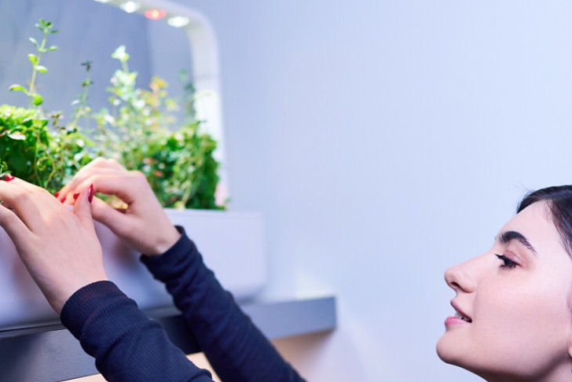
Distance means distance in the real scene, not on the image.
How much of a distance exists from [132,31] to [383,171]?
0.50 meters

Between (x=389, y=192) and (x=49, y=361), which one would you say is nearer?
(x=49, y=361)

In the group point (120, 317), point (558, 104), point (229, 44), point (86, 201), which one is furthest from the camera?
point (229, 44)

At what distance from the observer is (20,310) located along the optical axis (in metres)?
0.72

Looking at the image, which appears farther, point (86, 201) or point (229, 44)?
point (229, 44)

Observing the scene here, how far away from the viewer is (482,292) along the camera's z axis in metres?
0.76

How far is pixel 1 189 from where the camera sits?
68cm

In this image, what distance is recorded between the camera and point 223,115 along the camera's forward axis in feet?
4.00

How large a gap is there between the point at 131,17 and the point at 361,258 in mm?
568

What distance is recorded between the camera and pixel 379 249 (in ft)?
3.91

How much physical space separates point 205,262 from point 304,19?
0.48 m

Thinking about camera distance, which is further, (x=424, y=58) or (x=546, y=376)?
(x=424, y=58)

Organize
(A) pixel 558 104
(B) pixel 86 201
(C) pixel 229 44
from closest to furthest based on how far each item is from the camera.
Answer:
(B) pixel 86 201 → (A) pixel 558 104 → (C) pixel 229 44

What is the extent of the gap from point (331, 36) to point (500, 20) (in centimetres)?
25

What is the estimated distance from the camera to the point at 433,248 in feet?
3.76

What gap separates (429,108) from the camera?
116 centimetres

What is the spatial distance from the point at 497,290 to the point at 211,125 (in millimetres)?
548

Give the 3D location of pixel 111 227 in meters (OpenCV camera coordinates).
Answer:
(-0.18, 0.04, 0.80)

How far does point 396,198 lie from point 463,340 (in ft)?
1.44

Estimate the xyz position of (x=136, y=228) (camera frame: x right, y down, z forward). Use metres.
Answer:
(-0.16, 0.04, 0.82)

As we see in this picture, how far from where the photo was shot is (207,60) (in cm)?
120

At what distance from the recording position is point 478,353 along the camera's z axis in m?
0.74

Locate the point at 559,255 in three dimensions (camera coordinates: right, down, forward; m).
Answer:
(0.25, 0.06, 0.75)
